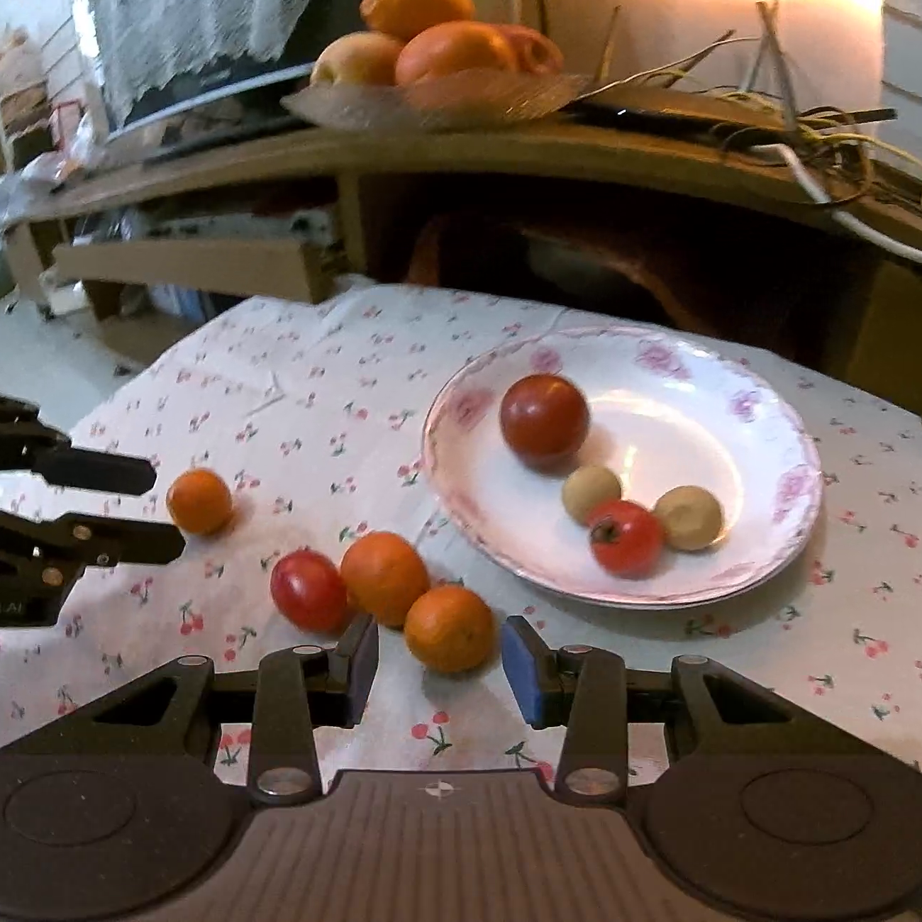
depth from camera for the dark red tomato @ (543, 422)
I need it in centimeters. I'd estimate 22.5 cm.
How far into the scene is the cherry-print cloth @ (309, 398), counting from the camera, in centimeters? Maybe 32.0 cm.
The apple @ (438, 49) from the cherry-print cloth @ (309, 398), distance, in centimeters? It's about 25.5 cm.
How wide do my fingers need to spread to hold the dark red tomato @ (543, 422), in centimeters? That'd be about 4.2 cm.
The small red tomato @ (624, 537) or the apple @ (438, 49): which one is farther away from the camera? That would be the apple.
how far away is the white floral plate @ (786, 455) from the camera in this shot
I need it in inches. The white floral plate @ (786, 455) sits about 8.2 in away.
